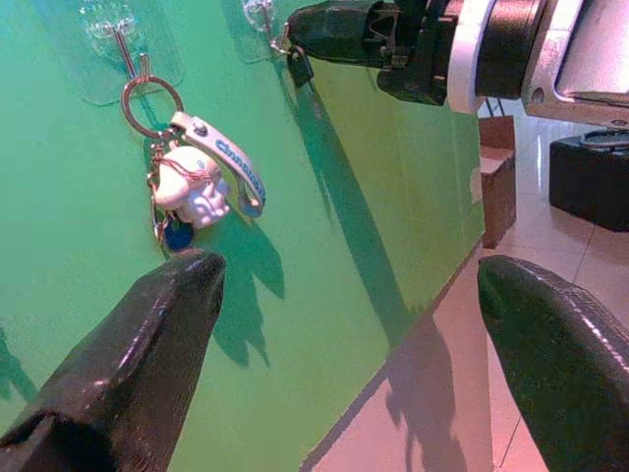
Query: Distance, the point at (116, 191) to the point at (343, 224) (cm)? Number only.
Result: 16.5
Query: I need to know which of the point at (326, 52) and the point at (126, 142) is farther from the camera.
Result: point at (326, 52)
Query: Which lies at a shorter distance from the camera: the point at (246, 28) or the point at (343, 224)?
Result: point at (246, 28)
Query: From the camera, how far is the point at (562, 45) (cm)? Number only.
Result: 15.5
Query: Distance, the point at (126, 142) to the point at (246, 28) (cm)? Number only.
Result: 9.6
Query: How far away from the viewer does the point at (116, 191) sit (cm)? Number only.
Result: 17.4
